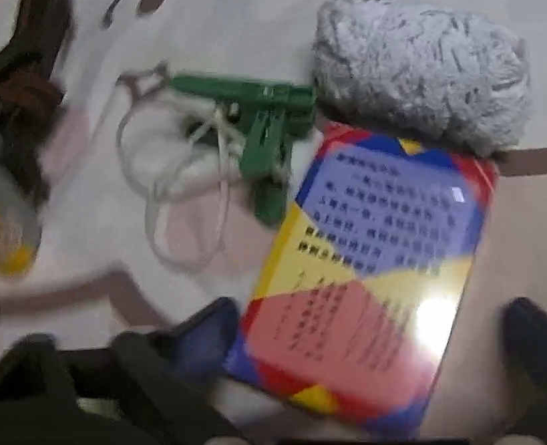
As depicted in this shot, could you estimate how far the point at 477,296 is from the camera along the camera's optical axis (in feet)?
0.483

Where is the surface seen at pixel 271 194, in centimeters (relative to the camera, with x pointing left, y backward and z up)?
(0.1, -16.9, 1.0)

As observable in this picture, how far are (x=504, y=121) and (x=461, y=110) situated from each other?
0.016 meters

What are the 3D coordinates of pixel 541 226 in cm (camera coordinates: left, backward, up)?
(-9.0, -15.1, -0.2)

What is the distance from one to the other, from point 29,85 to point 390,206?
15.1 centimetres

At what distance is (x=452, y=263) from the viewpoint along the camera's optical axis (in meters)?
0.135

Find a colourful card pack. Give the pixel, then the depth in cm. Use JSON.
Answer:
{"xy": [367, 274], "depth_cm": 13.9}

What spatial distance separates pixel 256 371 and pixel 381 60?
0.338 feet

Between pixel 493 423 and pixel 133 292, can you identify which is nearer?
pixel 493 423

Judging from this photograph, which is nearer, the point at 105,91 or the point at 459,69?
the point at 459,69

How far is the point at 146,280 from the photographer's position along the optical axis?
168 millimetres

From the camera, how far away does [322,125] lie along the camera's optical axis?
0.182 metres

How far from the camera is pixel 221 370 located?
0.150 m

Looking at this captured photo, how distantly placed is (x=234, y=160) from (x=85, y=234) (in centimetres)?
6.4

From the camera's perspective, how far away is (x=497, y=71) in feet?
0.458

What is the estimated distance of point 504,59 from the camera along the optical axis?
139 millimetres

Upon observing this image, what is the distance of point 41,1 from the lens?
20.2cm

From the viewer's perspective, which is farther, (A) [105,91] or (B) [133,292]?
(A) [105,91]
